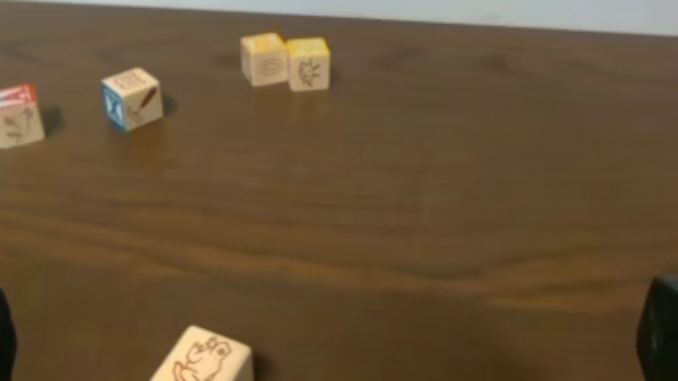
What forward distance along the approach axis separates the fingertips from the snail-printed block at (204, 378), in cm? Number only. 10.5
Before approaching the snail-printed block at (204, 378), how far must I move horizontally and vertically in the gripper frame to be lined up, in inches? 1.7 left, 4.9 down
